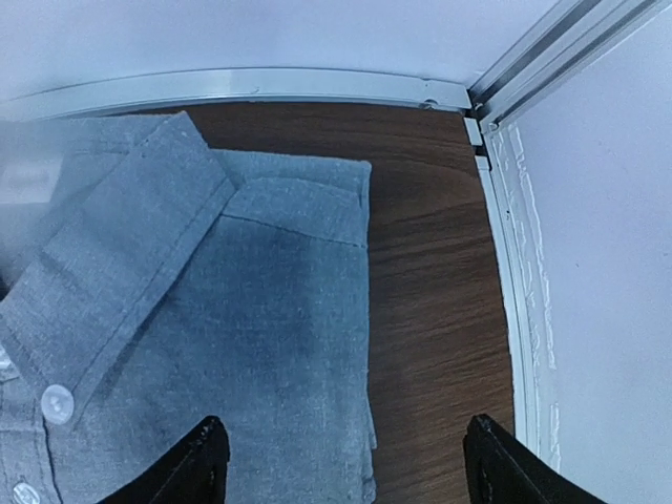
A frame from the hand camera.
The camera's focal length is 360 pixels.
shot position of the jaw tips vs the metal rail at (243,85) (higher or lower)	lower
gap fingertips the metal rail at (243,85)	17.8 cm
